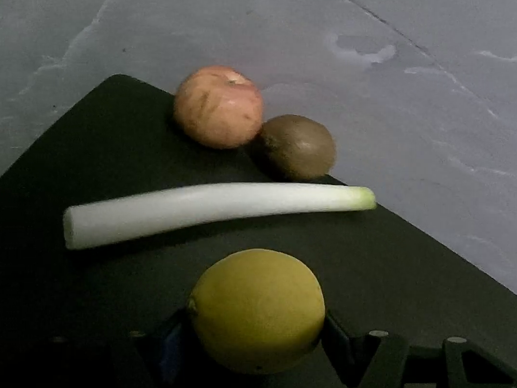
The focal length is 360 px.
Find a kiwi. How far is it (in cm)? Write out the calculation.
Pixel: (299, 146)
Endpoints: (262, 147), (336, 147)
Span in the image = 336 - 262 = 74 px
Real span ≈ 5.6 cm
Depth = focal length * real span / span in the image = 360 * 5.6 / 74 = 27.2 cm
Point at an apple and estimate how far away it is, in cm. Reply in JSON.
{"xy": [219, 112], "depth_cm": 22.8}
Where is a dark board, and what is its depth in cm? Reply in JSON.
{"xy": [13, 264], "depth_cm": 14.0}
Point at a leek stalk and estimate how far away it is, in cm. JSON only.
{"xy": [216, 208], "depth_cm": 19.8}
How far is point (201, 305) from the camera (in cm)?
13.3
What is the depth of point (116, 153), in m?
0.210
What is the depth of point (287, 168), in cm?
25.6
